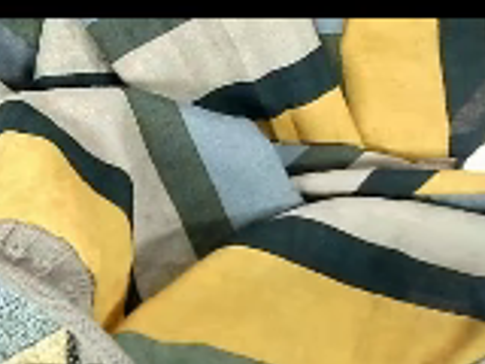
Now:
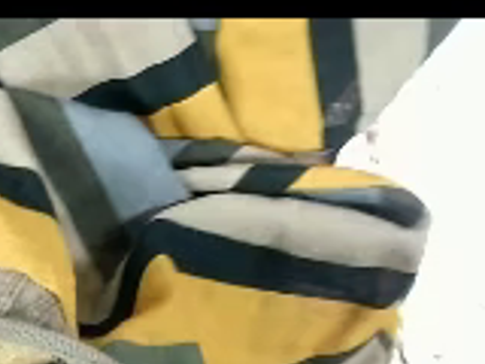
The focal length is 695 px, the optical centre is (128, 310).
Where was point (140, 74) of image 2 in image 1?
[265, 77]
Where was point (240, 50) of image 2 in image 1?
[368, 53]
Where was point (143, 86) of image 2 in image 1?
[266, 89]
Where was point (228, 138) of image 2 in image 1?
[349, 143]
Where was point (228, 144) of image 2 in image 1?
[349, 149]
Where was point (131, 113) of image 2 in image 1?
[250, 119]
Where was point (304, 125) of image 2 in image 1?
[430, 131]
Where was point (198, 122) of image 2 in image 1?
[318, 128]
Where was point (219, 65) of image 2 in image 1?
[343, 69]
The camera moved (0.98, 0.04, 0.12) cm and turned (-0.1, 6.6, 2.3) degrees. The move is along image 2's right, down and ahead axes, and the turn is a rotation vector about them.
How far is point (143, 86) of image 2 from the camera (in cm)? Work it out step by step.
Same point in image 1: (266, 89)
Lens distortion: small
Corrected for the turn = (266, 89) rotated by (0.1, -6.6, -2.3) degrees = (176, 87)
Parallax in x = 176 - 143 = 33 px
Pixels from centre = 176 - 128 = 48 px
Depth = (focal length * move right - pixels from centre * move ahead) / parallax = (695 * 0.98 - 48 * 0.12) / 33 = (681.1 - 5.76) / 33 = 675.34 / 33 = 20.5 cm
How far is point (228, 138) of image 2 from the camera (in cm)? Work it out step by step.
Same point in image 1: (349, 143)
Lens distortion: small
Corrected for the turn = (349, 143) rotated by (0.1, -6.6, -2.3) degrees = (257, 140)
Parallax in x = 257 - 228 = 29 px
Pixels from centre = 257 - 128 = 129 px
Depth = (focal length * move right - pixels from centre * move ahead) / parallax = (695 * 0.98 - 129 * 0.12) / 29 = (681.1 - 15.48) / 29 = 665.62 / 29 = 23.0 cm
